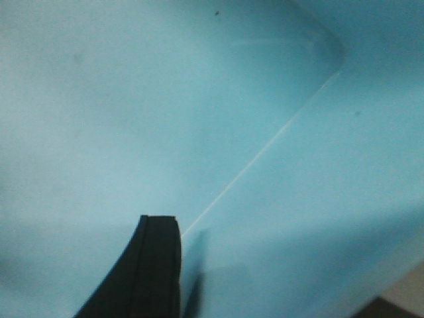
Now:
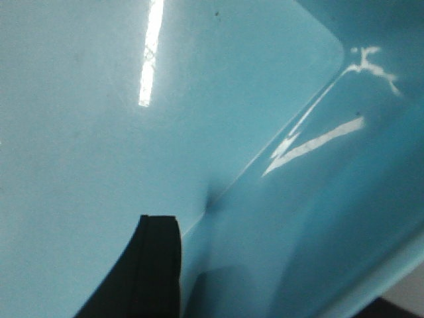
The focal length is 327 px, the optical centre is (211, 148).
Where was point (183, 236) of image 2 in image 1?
[183, 235]
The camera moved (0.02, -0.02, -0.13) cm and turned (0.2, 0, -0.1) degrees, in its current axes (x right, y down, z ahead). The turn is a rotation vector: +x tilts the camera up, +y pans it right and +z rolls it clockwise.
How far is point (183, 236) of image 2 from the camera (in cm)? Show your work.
In image 1: (183, 235)
Lens distortion: small
With the camera's turn undone = (183, 235) rotated by (-0.2, 0, 0.1) degrees = (183, 236)
Shift in x = 183 - 183 = 0 px, too small to triangulate
Estimated depth ~ 16.1 cm
